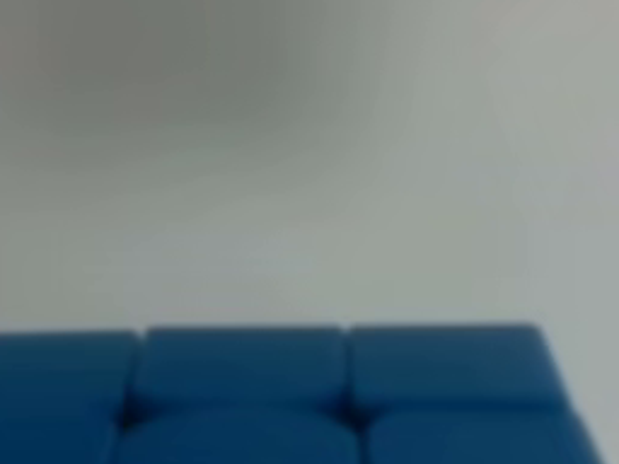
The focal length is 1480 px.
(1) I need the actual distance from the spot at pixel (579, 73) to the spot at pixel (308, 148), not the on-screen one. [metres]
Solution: 0.047 meters
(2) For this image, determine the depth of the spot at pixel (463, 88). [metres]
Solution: 0.252 meters
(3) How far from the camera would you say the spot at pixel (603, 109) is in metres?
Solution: 0.252 meters
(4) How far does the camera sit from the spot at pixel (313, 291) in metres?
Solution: 0.255 meters
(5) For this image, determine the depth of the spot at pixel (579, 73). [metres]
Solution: 0.252 meters
